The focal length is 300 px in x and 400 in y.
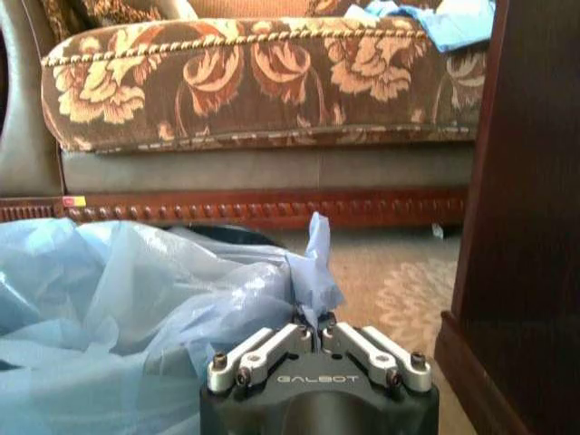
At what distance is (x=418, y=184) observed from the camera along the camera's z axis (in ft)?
2.732

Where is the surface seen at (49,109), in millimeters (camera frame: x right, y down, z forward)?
(-540, -188, 648)

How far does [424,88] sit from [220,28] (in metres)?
0.480

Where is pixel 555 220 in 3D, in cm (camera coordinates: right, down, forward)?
(40.8, -0.2, 45.6)

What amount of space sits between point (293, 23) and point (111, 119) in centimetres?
44.1

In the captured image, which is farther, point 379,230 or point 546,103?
point 379,230

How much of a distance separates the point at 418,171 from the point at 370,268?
24.4cm

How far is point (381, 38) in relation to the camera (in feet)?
2.209

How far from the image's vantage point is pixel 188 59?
65.0 cm

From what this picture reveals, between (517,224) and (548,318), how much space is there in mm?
151

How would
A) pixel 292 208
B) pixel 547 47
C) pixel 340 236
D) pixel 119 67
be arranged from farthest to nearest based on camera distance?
pixel 340 236, pixel 292 208, pixel 119 67, pixel 547 47

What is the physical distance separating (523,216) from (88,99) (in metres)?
0.851

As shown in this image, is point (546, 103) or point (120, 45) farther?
point (120, 45)

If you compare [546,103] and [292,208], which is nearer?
[546,103]

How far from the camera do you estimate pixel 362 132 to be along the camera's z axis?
69.0 cm

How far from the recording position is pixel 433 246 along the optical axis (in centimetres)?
92.0

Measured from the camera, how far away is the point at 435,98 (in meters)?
0.685

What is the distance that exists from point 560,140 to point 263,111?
525 millimetres

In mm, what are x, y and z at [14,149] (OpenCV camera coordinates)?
(-686, -136, 721)

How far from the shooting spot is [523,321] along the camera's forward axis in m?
0.495

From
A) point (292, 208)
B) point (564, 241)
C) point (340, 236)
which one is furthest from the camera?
point (340, 236)

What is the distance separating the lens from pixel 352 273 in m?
0.793

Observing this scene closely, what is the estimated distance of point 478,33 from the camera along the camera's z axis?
68.4 centimetres
